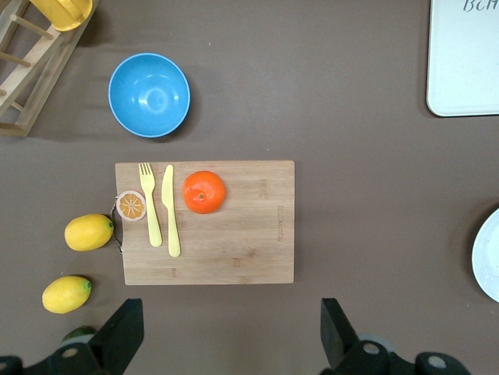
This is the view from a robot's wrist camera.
In photo terms, if a rope tied to the plate at 486,246 is pulled leftwards, does the plate at 486,246 move away from the centre or toward the centre? Return JSON. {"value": "toward the centre"}
If the image were flipped top to bottom before planning, on which side, right or left, would the plate at 486,246 appear? Return JSON. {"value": "right"}
If a claw at its widest opening fit the orange at 203,189 with no room to spare, could it pick up the cutting board at 242,244? Return JSON. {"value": "no"}
Which would leave more of the scene visible when the robot holds it up to its camera, the cutting board at 242,244 or the orange at 203,189? Return JSON. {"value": "the orange"}
